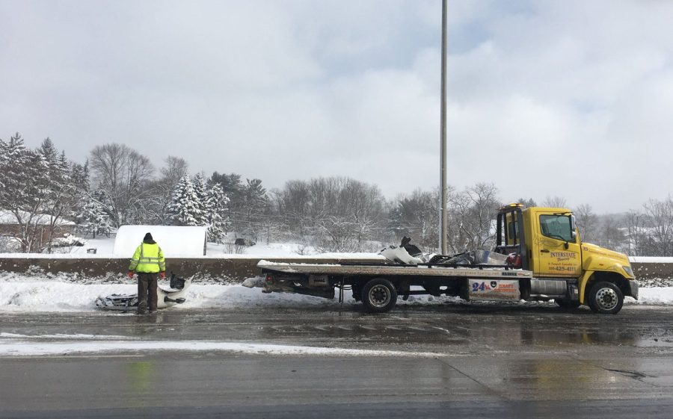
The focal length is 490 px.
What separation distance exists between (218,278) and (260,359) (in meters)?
8.97

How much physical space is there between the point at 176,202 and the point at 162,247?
4137 centimetres

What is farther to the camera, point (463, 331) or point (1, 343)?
point (463, 331)

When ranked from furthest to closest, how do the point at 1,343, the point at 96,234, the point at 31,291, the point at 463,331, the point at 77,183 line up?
the point at 96,234, the point at 77,183, the point at 31,291, the point at 463,331, the point at 1,343

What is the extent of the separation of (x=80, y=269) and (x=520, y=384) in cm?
1374

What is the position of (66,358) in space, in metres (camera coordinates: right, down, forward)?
(-3.77, 2.09, 6.88)

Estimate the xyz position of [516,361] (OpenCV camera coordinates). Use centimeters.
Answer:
(257, 218, 703)

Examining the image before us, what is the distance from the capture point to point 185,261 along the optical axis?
15531mm

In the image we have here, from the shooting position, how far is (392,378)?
237 inches

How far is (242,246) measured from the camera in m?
64.6

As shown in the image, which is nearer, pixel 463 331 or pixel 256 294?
pixel 463 331

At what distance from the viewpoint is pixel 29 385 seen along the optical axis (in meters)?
5.59

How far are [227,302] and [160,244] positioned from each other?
20.2 m

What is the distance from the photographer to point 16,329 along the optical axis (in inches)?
362

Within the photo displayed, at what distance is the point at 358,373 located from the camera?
20.6ft

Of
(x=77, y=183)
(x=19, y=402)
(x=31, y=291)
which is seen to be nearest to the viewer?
(x=19, y=402)

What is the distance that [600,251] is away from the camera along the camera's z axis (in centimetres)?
1227

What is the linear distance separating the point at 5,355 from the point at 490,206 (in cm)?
3409

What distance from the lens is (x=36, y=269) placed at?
1509cm

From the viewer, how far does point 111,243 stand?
71.6m

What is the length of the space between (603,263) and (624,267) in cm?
68

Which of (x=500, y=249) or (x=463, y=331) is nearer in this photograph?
(x=463, y=331)

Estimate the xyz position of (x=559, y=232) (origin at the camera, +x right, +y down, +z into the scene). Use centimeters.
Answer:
(558, 58, 1228)
